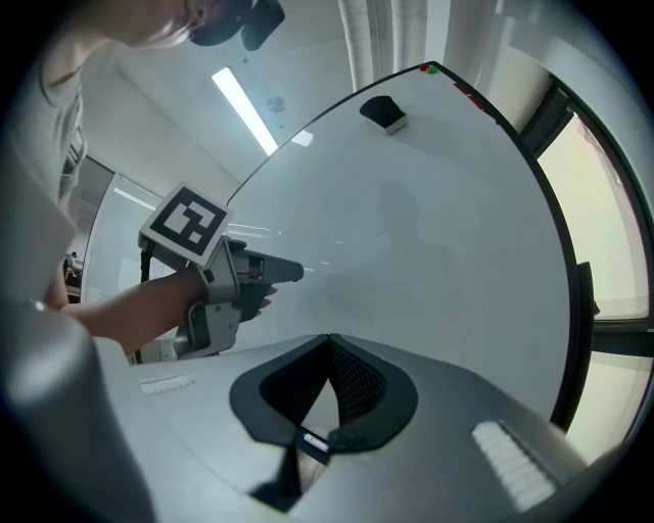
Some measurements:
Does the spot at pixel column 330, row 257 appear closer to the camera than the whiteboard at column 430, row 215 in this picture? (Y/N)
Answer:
N
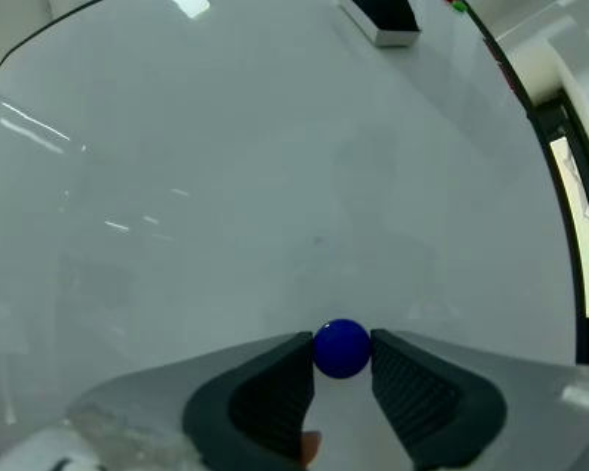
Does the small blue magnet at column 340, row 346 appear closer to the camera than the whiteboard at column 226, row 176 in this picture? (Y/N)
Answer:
Y
